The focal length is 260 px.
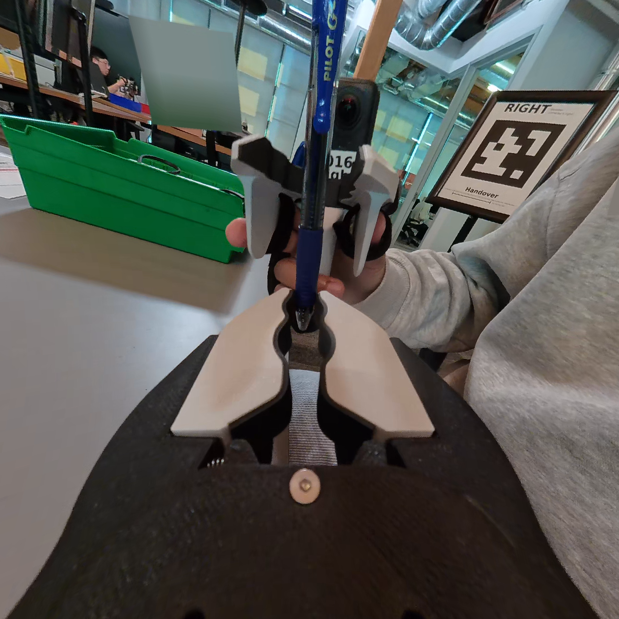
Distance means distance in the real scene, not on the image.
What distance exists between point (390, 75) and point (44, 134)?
20.251 ft

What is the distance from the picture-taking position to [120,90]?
3.394 metres

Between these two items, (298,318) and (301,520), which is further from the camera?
(298,318)

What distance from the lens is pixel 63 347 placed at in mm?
191

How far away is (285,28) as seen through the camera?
4.694m

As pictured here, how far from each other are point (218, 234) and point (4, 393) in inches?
10.70

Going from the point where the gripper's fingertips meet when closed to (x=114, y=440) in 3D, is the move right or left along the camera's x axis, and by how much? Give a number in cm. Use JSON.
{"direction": "left", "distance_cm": 4.5}

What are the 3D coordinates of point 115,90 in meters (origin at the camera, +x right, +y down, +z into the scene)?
(-2.474, -2.800, 3.319)

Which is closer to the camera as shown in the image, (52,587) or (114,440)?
(52,587)

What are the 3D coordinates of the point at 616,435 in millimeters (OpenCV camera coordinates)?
(172, 71, 146)

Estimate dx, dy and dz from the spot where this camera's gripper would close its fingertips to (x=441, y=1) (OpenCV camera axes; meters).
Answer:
(1.308, -3.036, 2.420)

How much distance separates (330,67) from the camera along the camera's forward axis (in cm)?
8.3

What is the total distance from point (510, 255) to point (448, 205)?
1.613 ft

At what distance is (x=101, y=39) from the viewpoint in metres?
4.048

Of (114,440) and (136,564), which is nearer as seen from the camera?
(136,564)

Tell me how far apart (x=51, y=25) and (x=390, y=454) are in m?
1.544

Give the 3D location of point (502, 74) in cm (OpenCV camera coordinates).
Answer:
(226.1, -275.7, 304.9)

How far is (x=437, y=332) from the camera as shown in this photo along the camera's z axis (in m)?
0.340

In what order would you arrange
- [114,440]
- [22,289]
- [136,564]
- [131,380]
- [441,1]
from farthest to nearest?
[441,1] > [22,289] > [131,380] > [114,440] > [136,564]

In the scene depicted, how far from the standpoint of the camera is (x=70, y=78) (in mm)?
3003

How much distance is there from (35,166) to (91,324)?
26.4 centimetres

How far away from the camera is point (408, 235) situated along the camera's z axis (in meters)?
4.665

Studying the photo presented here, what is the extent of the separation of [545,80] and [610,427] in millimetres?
3338

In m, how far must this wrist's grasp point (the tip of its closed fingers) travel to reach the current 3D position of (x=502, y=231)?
0.294

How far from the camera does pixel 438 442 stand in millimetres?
61

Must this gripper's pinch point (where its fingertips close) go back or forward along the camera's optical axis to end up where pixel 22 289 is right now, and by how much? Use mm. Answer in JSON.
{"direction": "forward", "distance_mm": 80}

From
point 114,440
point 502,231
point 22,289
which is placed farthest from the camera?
point 502,231
